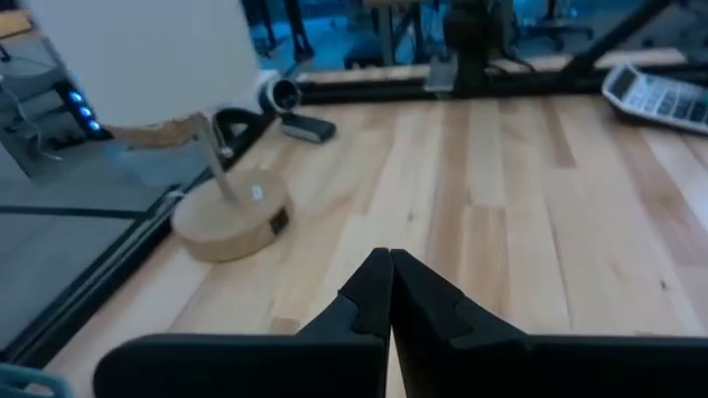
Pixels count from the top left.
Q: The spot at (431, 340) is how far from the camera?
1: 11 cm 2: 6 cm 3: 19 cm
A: 2: 6 cm
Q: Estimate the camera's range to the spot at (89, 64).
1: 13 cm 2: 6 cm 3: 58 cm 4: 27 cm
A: 4: 27 cm
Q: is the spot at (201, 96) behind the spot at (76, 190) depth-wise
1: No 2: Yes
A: 1: No
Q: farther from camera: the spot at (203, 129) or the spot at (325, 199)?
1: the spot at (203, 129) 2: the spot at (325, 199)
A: 2: the spot at (325, 199)
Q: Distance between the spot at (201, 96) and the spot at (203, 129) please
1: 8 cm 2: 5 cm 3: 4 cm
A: 1: 8 cm
